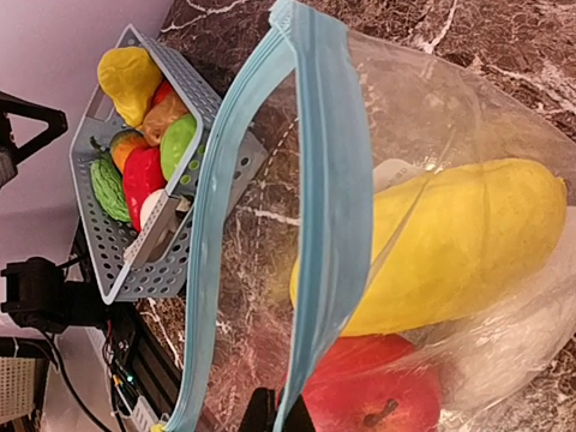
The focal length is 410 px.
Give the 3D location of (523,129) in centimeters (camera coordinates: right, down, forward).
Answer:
(13.9, -4.9, 21.1)

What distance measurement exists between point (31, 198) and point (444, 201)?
2.187 feet

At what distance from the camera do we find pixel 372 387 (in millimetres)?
155

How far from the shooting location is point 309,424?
7.6cm

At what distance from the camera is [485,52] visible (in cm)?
23.8

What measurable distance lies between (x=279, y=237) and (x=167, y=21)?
0.439 meters

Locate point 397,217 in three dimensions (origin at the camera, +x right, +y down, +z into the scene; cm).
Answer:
(3.9, 0.1, 14.2)

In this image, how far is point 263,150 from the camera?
0.349 m

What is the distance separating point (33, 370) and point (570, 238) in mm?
958

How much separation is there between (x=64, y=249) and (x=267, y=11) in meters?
0.551

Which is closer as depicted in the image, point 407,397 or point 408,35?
point 407,397

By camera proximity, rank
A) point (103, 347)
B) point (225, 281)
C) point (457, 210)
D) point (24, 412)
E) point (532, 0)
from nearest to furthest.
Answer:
1. point (457, 210)
2. point (532, 0)
3. point (225, 281)
4. point (103, 347)
5. point (24, 412)

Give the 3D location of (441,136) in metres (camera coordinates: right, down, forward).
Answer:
(0.100, -0.051, 0.252)

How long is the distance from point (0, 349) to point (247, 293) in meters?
0.622

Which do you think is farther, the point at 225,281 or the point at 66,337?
the point at 66,337

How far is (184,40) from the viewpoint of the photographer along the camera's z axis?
0.516 meters

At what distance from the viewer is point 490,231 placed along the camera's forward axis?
0.134m

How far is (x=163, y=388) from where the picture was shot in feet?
1.377

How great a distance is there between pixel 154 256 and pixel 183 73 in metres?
0.191

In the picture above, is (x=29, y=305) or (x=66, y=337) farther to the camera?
(x=66, y=337)

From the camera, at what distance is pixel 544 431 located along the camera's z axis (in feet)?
0.589

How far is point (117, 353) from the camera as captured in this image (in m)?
0.492

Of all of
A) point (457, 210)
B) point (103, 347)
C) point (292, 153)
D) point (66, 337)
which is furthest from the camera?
point (66, 337)
